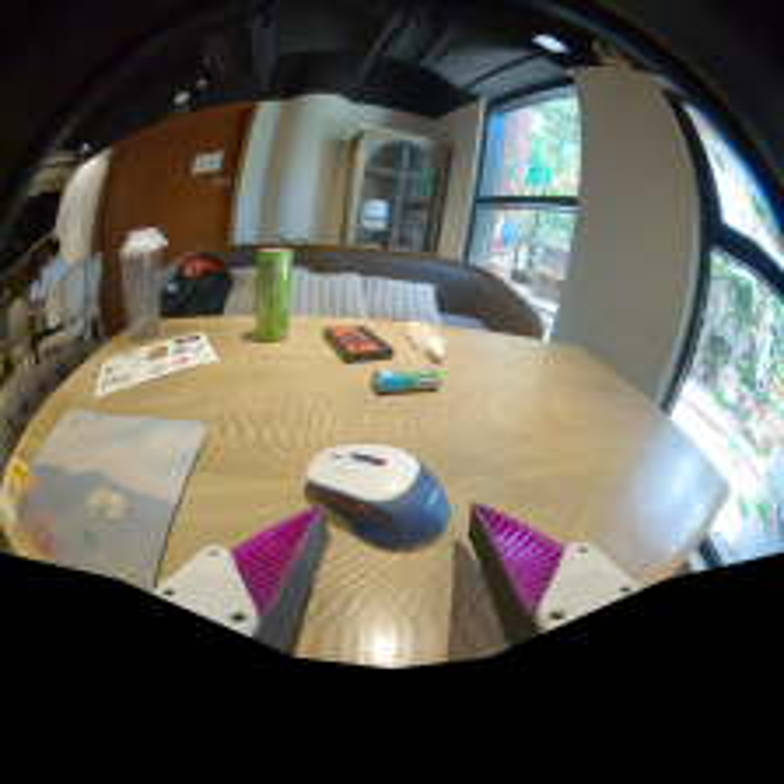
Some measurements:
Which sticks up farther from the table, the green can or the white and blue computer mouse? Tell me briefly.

The one that's taller is the green can.

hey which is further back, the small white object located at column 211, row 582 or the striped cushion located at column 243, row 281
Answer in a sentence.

Between the small white object located at column 211, row 582 and the striped cushion located at column 243, row 281, the more distant from the lens is the striped cushion.

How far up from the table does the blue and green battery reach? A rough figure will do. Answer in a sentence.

As it sits, the blue and green battery is 22 mm tall.

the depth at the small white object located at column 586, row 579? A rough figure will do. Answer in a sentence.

Relative to the camera, the small white object located at column 586, row 579 sits at a depth of 69 mm.

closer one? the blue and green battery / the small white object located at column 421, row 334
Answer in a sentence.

The nearer to the camera, of the blue and green battery and the small white object located at column 421, row 334, is the blue and green battery.

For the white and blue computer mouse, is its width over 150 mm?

No.

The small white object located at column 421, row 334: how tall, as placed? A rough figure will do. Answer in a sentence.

In this pose, the height of the small white object located at column 421, row 334 is 22 mm.

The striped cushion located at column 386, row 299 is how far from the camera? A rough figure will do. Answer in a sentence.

The striped cushion located at column 386, row 299 appears at a camera distance of 1277 mm.

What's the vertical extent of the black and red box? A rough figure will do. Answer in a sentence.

In this pose, the height of the black and red box is 17 mm.

